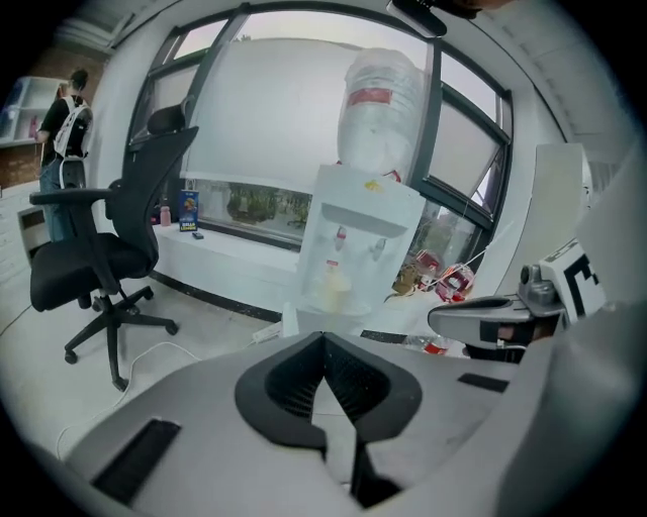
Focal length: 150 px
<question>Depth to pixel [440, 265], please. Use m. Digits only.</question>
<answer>1.217</answer>
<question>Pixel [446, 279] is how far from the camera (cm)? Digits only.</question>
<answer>93.1</answer>
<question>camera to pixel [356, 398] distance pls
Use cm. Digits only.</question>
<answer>6.9</answer>
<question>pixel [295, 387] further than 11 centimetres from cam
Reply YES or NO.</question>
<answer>NO</answer>
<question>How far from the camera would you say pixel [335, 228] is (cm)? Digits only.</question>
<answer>42.1</answer>
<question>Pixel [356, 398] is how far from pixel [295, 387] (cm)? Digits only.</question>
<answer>3.6</answer>
